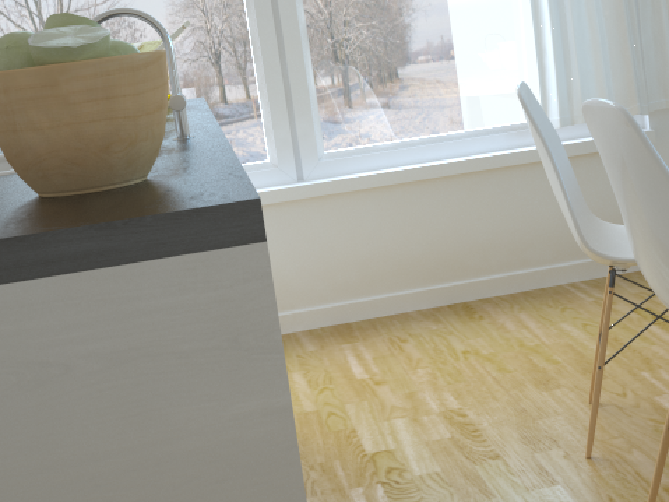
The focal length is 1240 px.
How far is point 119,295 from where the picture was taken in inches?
43.8

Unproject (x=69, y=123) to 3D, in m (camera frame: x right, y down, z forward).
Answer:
(-0.28, -0.13, 1.31)

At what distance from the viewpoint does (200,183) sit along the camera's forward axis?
1296 mm

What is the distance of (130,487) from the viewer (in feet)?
3.74

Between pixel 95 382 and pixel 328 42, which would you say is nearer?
pixel 95 382

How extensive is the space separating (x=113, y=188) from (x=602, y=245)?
6.42 feet

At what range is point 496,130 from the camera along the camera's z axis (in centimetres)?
471

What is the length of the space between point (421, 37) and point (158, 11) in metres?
0.97

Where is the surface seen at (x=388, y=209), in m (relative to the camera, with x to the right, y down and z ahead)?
(0.21, -0.16, 4.63)

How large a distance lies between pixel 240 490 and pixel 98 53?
0.48 meters

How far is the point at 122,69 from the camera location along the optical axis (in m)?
1.32

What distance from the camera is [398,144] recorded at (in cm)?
467

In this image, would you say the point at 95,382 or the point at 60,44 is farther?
the point at 60,44

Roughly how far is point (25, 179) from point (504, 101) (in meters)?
3.52

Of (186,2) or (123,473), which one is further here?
(186,2)

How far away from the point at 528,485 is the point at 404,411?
2.38 feet

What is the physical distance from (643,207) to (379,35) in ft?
8.41

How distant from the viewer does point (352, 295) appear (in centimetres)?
466

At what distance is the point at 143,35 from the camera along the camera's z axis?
451cm

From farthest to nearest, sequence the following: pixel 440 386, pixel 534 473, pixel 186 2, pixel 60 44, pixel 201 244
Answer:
pixel 186 2, pixel 440 386, pixel 534 473, pixel 60 44, pixel 201 244

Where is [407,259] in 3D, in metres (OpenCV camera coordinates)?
(0.28, 0.03, 4.67)

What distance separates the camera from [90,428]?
3.70 ft

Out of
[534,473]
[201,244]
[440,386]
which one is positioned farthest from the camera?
[440,386]
